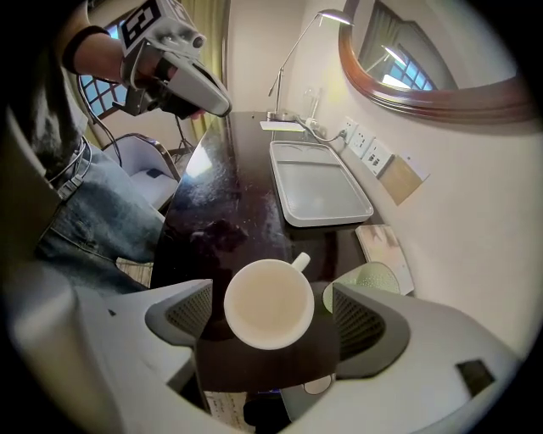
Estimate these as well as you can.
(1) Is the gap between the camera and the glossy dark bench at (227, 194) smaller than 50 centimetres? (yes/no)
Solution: yes
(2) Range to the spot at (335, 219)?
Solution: 24.9 centimetres
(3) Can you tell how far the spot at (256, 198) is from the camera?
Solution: 28.4 centimetres
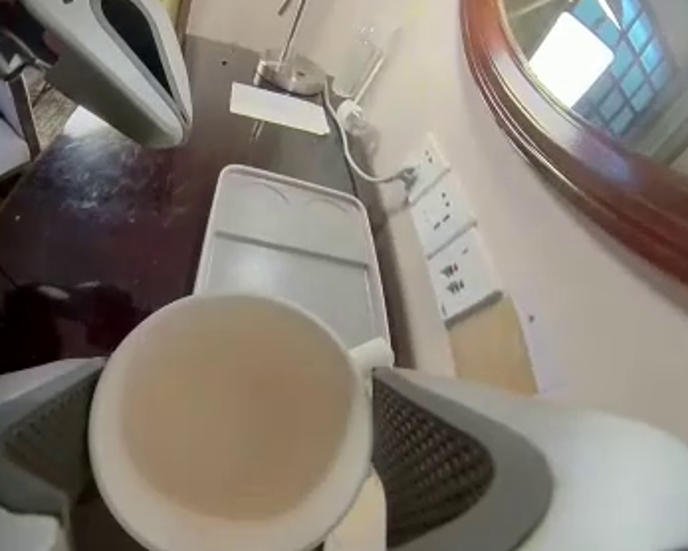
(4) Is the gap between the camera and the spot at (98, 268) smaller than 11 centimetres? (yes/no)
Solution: no
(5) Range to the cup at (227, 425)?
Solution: 9.9 centimetres
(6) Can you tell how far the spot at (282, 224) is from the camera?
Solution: 38.1 centimetres
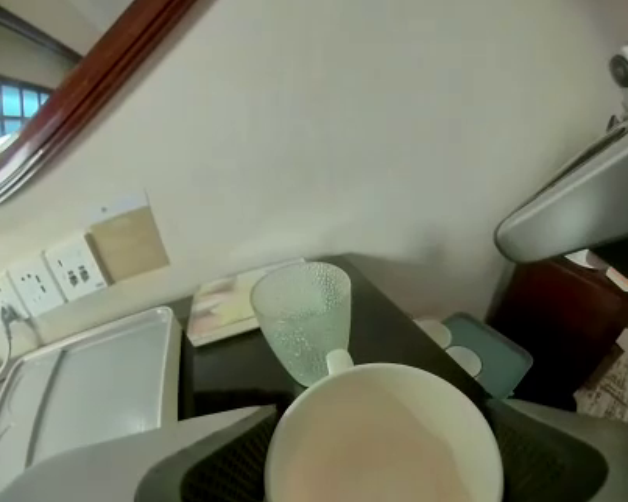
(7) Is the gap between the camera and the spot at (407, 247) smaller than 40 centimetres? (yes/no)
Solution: no
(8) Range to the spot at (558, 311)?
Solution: 47.6 centimetres
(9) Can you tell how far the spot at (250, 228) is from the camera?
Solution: 38.6 centimetres
